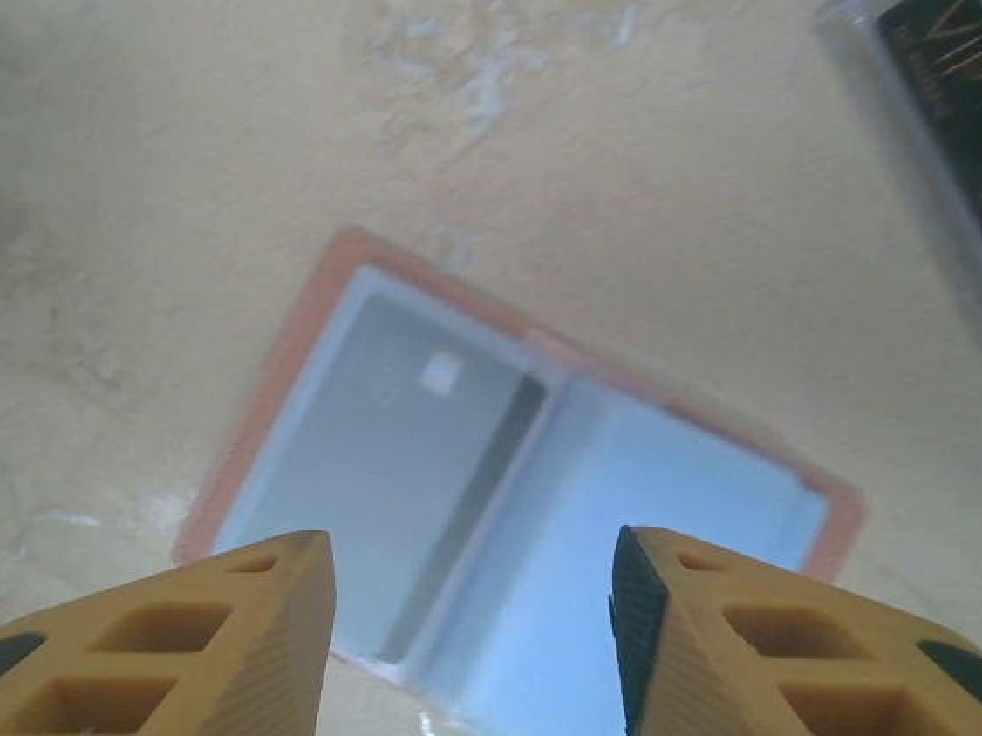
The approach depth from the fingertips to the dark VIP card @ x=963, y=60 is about 4.1 in.
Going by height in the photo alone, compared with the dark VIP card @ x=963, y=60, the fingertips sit lower.
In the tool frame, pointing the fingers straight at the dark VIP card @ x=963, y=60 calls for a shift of 4.5 in right and 2.1 in up.
